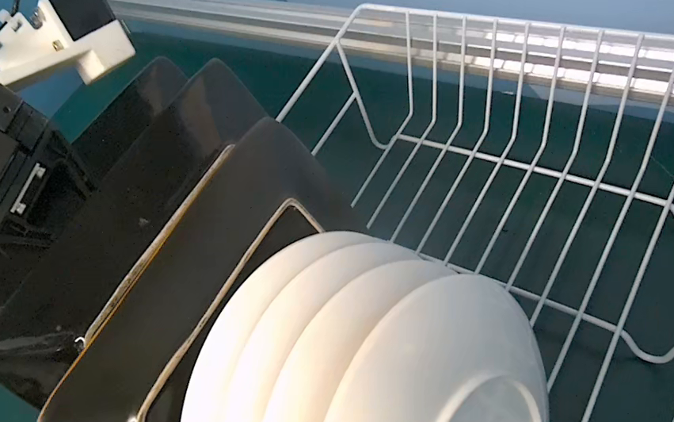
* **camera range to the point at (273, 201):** 28.7 centimetres.
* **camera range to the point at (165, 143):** 30.3 centimetres.
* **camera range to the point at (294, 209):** 29.3 centimetres.
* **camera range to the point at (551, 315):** 40.8 centimetres.
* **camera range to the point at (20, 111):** 26.0 centimetres.
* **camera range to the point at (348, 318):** 24.8 centimetres.
